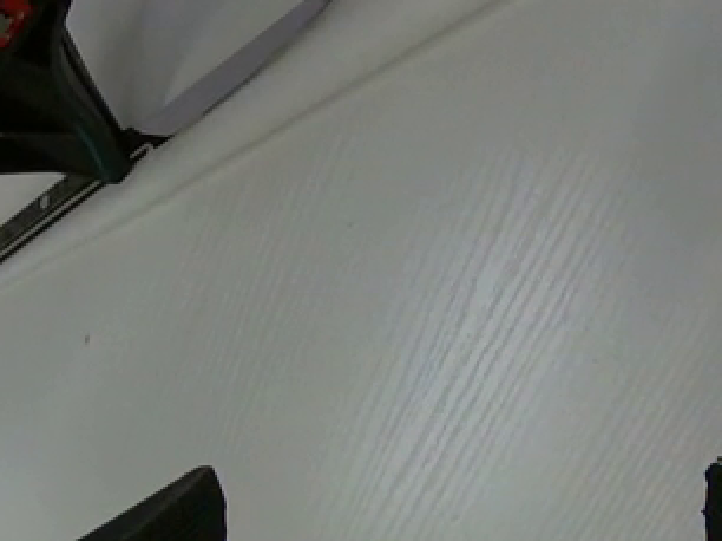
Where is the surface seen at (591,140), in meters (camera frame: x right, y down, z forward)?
(0.078, -0.044, 0.310)

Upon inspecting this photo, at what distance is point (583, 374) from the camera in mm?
308

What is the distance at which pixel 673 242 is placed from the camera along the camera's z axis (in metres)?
0.294

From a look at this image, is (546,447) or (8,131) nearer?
(546,447)

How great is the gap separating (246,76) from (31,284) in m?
0.149

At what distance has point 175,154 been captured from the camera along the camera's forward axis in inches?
15.90

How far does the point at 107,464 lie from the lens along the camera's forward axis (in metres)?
0.420

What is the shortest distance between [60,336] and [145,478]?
0.079 meters

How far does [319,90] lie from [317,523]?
0.168 m

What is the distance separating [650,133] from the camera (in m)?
0.300

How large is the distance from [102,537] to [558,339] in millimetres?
223

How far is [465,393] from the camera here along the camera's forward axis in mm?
331

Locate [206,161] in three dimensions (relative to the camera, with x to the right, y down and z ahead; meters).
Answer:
(-0.062, -0.044, 0.396)

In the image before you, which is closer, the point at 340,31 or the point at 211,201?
the point at 340,31

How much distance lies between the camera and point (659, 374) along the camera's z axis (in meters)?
0.294

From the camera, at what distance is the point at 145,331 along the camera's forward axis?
411mm

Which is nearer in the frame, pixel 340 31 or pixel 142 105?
pixel 340 31

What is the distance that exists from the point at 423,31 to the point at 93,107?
0.129 m

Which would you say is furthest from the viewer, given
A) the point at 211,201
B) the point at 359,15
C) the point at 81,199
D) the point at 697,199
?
the point at 81,199

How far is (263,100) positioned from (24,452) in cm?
20.5

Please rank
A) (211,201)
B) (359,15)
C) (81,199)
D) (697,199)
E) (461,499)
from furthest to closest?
1. (81,199)
2. (211,201)
3. (359,15)
4. (461,499)
5. (697,199)

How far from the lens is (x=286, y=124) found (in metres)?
0.375

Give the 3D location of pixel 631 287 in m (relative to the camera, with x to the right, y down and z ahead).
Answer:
(0.090, 0.005, 0.301)
